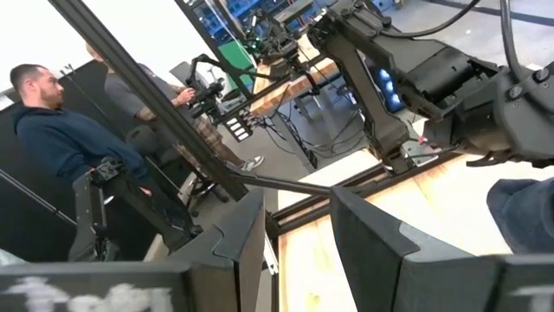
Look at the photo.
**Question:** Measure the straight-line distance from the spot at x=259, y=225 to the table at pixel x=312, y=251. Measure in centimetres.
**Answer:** About 63.1cm apart.

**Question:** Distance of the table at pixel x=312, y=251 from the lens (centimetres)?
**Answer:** It's roughly 66.8cm from the lens.

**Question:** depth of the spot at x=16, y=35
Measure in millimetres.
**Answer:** The spot at x=16, y=35 sits about 2667mm away.

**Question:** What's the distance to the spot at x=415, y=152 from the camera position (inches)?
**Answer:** 26.1in or so.

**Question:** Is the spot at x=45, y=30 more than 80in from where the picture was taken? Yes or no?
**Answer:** Yes

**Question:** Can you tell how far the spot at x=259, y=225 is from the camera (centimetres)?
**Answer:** About 8.0cm from the camera.

